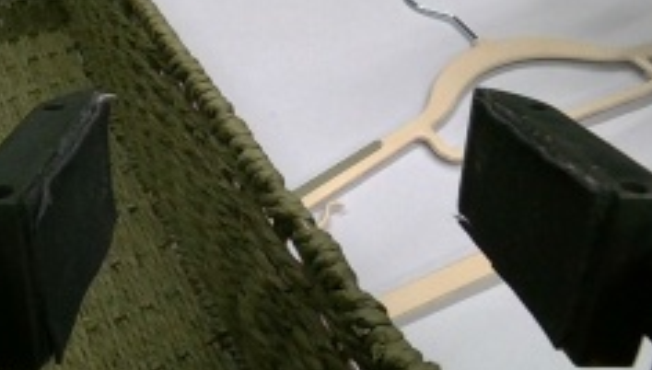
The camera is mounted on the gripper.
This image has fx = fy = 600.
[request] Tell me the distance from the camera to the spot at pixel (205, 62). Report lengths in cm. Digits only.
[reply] 34.4
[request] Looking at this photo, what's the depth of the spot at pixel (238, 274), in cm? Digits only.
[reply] 18.4
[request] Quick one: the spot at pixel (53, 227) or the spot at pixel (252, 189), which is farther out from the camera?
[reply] spot at pixel (252, 189)
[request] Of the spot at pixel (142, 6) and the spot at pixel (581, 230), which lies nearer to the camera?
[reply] spot at pixel (581, 230)
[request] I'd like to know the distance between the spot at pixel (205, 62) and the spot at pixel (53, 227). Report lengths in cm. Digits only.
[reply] 28.2
